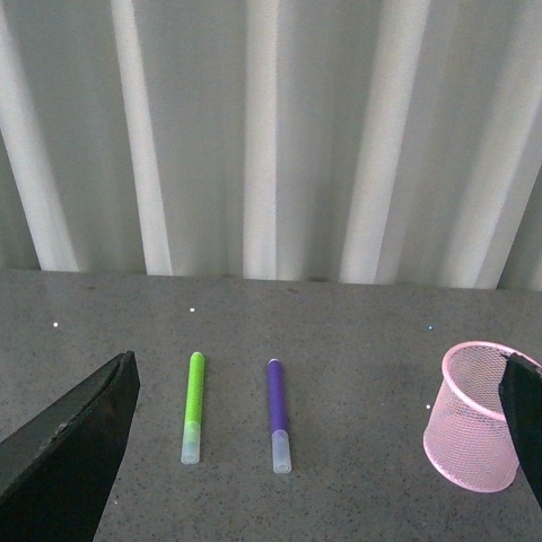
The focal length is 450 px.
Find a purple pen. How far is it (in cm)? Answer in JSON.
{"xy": [277, 414], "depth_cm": 43.7}
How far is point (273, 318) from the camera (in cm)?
58.8
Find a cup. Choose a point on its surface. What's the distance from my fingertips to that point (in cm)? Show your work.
Where the fingertips would meet: pixel (313, 372), depth ≈ 10.2 cm
Cup: pixel (469, 419), depth ≈ 34.4 cm
Forward = object depth - fingertip depth = 34.4 - 10.2 = 24.2 cm
Right of the fingertips ≈ 14.1 cm
Down from the fingertips ≈ 8.7 cm
Straight-line distance = sqrt(forward^2 + right^2 + down^2) = sqrt(24.2^2 + 14.1^2 + 8.7^2) = 29.3 cm
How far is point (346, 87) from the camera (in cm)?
55.1
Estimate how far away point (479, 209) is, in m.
0.614
